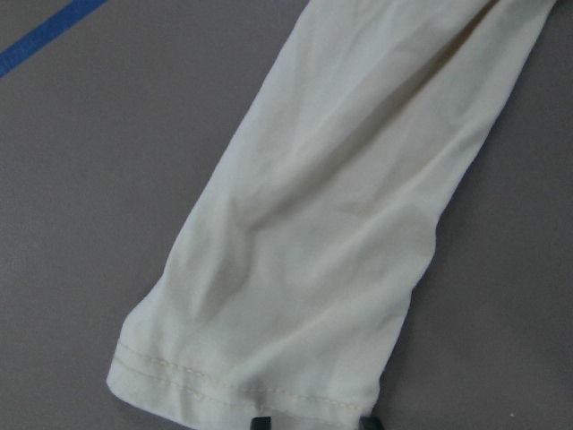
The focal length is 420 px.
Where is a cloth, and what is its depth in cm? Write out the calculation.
Location: (273, 313)
Opposite edges: (225, 149), (435, 243)
Apparent size = √((435 - 225)² + (243 - 149)²) = 230 px
Actual size ≈ 8.7 cm
Distance from the camera = focal length × actual size / apparent size = 420 × 8.7 / 230 = 15.9 cm
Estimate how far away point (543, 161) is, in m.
0.17
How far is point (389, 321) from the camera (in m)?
0.15
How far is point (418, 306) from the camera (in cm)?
16.1
